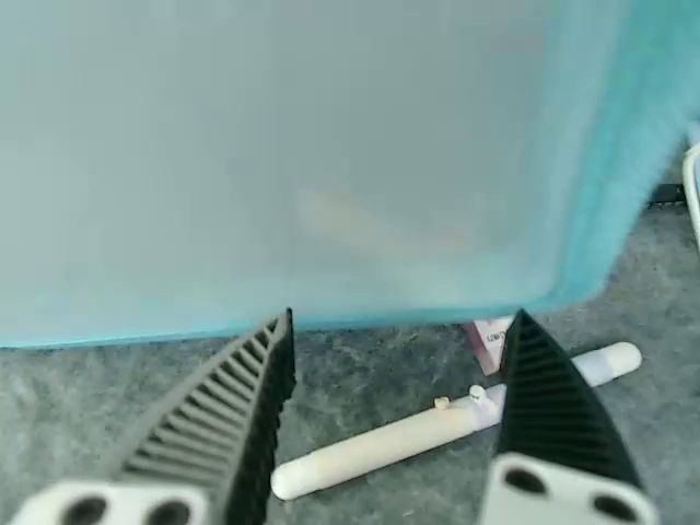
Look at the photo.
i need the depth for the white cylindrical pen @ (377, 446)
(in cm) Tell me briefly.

The range from the camera to the white cylindrical pen @ (377, 446) is 16.3 cm.

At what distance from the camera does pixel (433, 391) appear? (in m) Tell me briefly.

Seen from the camera, pixel (433, 391) lies at a depth of 0.173 m.

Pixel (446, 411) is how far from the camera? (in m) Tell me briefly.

Pixel (446, 411) is at a depth of 0.166 m.

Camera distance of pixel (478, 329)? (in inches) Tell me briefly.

Relative to the camera, pixel (478, 329) sits at a depth of 6.9 in.

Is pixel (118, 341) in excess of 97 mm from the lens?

Yes.

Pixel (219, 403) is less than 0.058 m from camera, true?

No.

